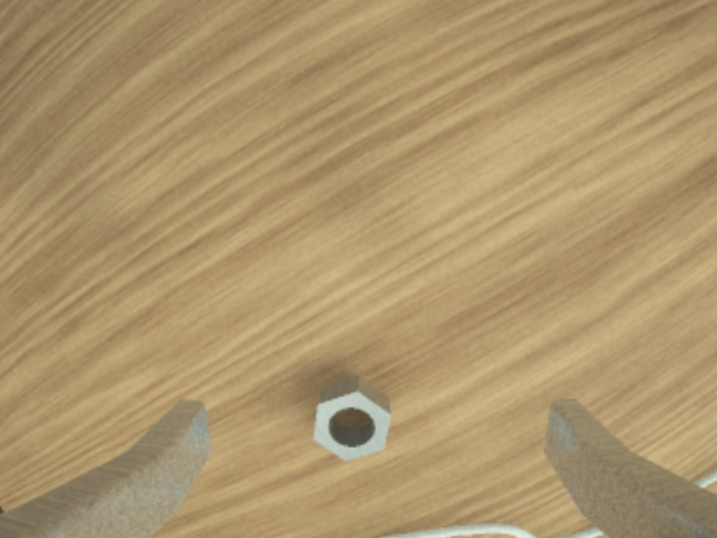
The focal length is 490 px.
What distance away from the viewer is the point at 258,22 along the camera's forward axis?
0.152 m

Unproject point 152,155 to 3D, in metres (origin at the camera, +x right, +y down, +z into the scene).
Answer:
(-0.073, -0.041, 0.162)

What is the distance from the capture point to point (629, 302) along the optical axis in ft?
0.556

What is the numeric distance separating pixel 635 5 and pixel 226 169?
162 millimetres

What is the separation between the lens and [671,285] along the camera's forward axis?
16.7cm

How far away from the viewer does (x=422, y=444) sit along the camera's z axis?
0.184m

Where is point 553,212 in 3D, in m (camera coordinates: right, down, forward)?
(0.068, -0.020, 0.163)

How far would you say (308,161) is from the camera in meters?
0.162

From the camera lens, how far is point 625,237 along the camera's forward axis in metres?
0.164

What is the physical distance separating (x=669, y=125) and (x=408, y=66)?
0.101m

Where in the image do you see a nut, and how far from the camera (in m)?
[346,435], 0.177 m

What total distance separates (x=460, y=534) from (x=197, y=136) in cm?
19.2

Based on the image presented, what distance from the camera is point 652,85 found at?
0.495 ft

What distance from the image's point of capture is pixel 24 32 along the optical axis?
15.2 centimetres
